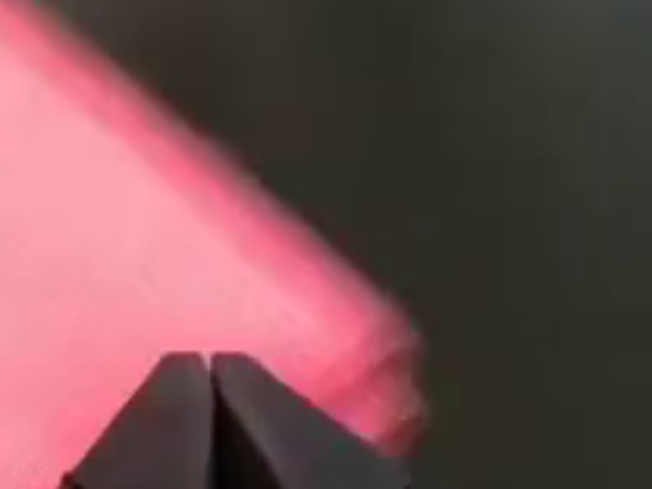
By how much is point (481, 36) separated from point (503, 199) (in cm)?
3.4

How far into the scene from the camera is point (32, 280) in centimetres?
12.3

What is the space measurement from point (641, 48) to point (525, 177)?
0.110 feet

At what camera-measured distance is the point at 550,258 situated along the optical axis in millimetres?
163

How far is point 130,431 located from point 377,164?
0.10 meters

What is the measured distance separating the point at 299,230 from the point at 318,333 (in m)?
0.05

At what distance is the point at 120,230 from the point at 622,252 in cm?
7.9

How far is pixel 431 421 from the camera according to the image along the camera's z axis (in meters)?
0.15

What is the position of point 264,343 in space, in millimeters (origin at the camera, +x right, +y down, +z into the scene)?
(-7, 11, 117)

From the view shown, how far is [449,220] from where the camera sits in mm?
166

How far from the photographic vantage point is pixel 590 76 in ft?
0.59

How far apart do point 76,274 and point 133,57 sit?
0.07 meters

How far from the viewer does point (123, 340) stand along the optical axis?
118 millimetres

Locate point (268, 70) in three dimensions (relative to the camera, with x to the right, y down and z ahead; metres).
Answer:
(-0.011, -0.031, 0.182)

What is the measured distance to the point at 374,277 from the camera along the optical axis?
6.34 inches

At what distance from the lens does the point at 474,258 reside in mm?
163

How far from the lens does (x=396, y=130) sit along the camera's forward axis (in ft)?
0.57

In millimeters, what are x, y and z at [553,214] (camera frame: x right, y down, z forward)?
(34, -5, 167)
